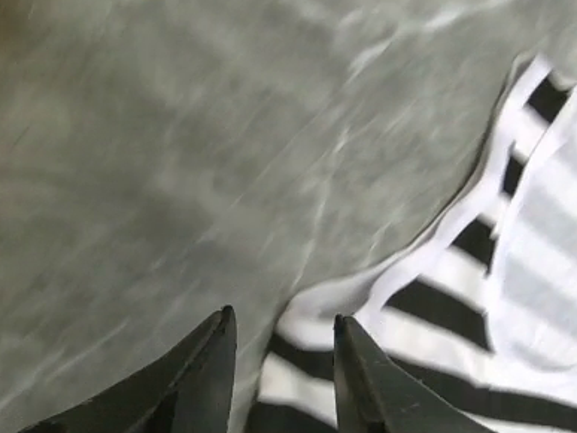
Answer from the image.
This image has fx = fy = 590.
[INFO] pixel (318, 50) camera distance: 21.6 cm.
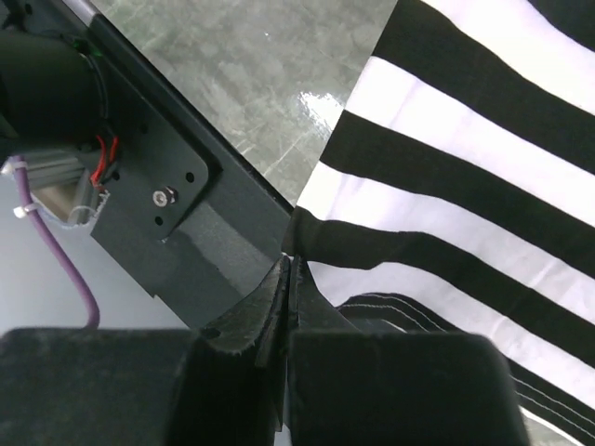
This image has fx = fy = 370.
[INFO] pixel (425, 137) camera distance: 17.4 cm.
